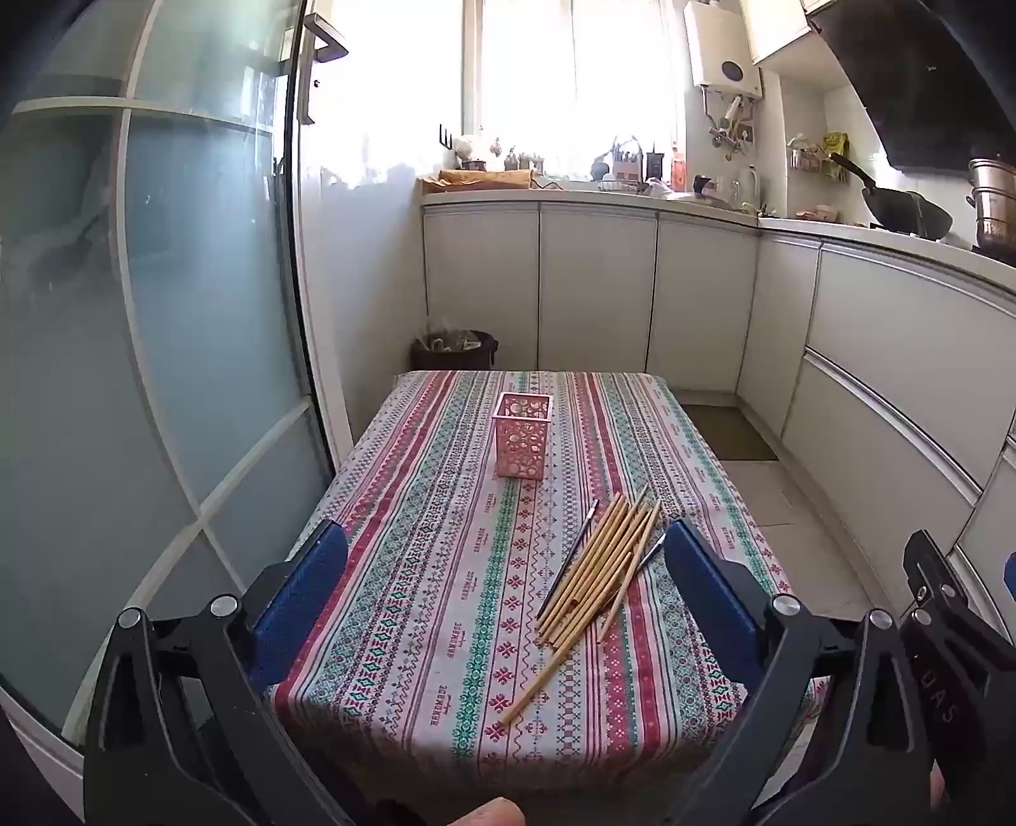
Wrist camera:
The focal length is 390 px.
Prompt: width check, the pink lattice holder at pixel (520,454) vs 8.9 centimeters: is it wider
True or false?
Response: False

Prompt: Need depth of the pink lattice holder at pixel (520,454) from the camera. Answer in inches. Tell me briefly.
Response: Looking through the camera, the pink lattice holder at pixel (520,454) is about 21.1 inches away.

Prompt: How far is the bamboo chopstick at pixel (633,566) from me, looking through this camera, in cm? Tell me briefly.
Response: In this image, the depth of the bamboo chopstick at pixel (633,566) is roughly 38.7 centimeters.

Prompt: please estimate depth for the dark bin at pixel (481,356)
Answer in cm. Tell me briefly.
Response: In camera coordinates, the dark bin at pixel (481,356) has a depth of 117.2 centimeters.

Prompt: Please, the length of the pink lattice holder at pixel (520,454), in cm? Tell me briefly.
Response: The longest visible dimension of the pink lattice holder at pixel (520,454) is 12.1 centimeters.

